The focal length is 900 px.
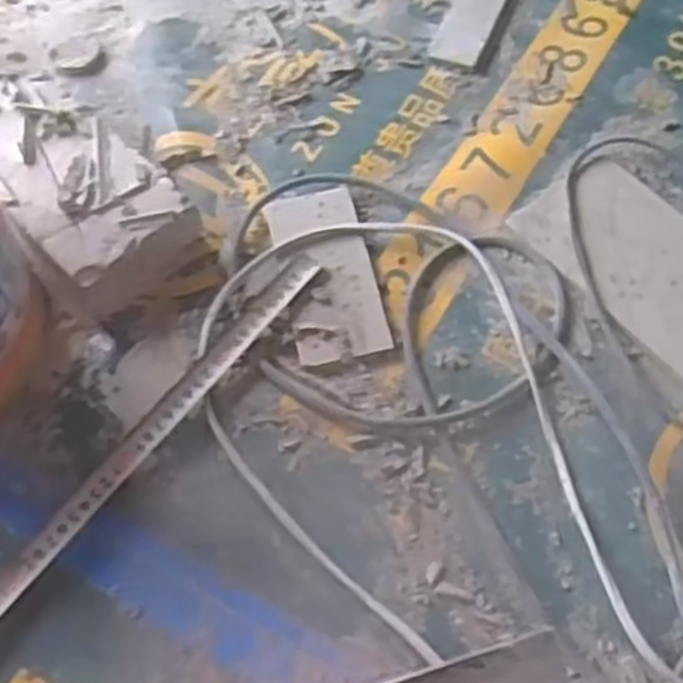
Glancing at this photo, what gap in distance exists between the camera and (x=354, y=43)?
80.4cm

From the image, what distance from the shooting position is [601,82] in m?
0.757

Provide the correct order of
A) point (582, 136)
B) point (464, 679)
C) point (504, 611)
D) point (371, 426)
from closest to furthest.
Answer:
point (464, 679)
point (504, 611)
point (371, 426)
point (582, 136)

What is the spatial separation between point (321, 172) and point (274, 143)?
0.179 feet

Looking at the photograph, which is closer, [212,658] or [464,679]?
[464,679]

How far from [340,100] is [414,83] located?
0.065 metres

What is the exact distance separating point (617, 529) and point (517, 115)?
360 mm

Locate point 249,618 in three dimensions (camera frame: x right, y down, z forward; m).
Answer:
(-0.057, 0.173, 0.566)

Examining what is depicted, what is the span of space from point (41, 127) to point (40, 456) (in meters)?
0.261

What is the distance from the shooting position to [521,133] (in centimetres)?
73.8

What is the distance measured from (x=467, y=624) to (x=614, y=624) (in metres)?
0.090

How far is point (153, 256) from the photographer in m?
0.708

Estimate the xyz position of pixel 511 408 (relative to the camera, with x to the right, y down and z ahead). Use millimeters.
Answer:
(118, 47, 622)

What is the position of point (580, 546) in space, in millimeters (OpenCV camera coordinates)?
(153, 131, 567)

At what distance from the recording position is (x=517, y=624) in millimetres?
548

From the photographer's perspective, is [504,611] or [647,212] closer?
[504,611]

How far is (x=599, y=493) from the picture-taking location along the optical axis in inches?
22.90

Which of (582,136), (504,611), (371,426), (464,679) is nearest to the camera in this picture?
(464,679)

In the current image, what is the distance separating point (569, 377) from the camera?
2.056 ft

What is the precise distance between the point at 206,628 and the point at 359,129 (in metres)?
0.414

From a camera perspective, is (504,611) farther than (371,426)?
No

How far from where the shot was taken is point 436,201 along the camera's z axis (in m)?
0.710

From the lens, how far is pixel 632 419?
0.604m
